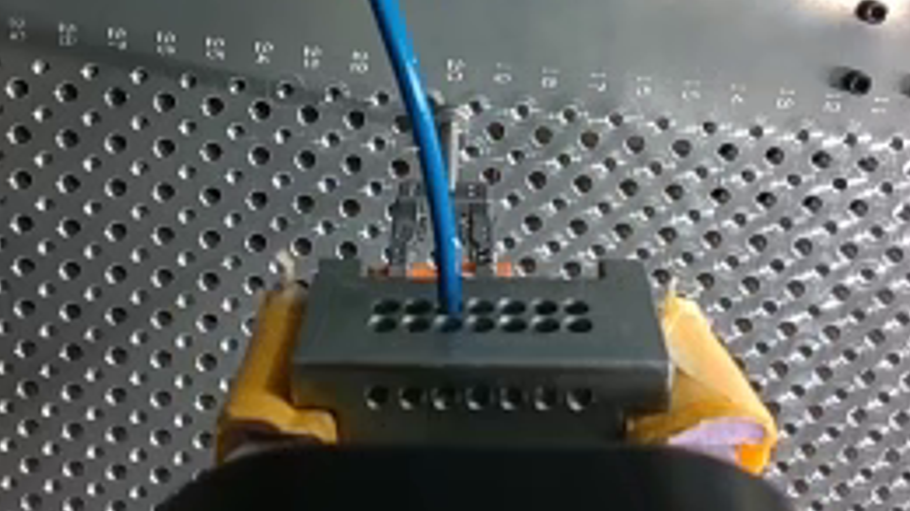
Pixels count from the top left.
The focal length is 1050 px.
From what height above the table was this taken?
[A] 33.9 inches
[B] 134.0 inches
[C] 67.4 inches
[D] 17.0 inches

[D]

